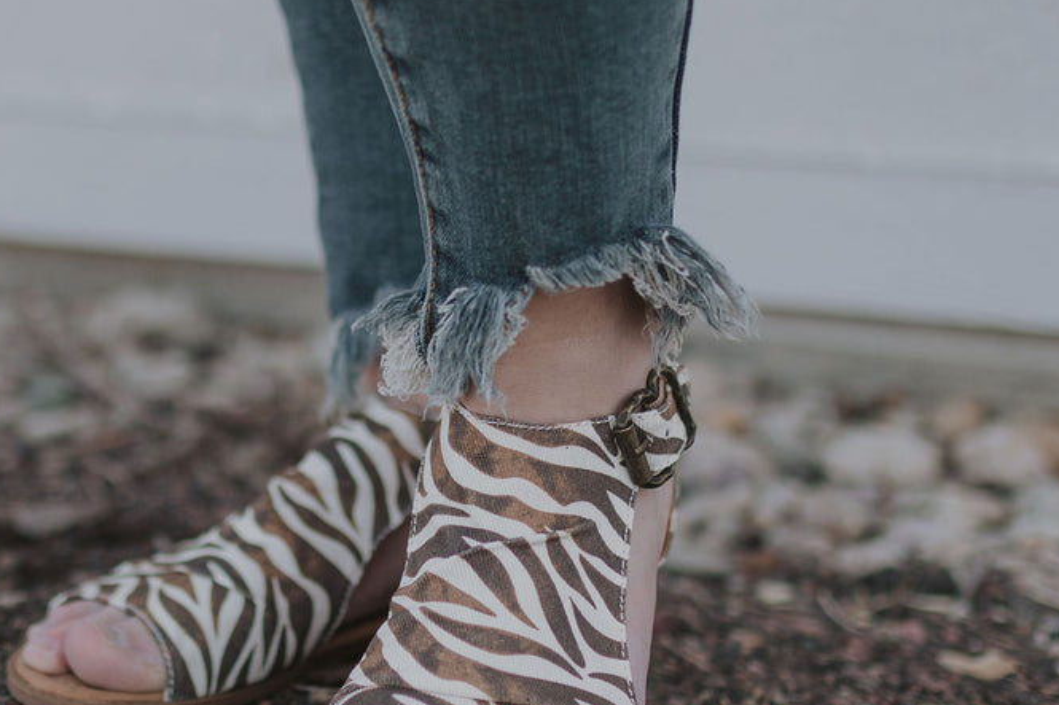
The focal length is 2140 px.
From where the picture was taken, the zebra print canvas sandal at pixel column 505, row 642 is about 710 millimeters away.
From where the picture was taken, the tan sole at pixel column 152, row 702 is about 794 millimeters away.
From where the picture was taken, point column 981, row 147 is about 1157 millimeters away.
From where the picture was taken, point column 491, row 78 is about 649 millimeters away.
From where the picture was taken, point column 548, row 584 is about 716 millimeters away.
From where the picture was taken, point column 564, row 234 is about 671 millimeters away.
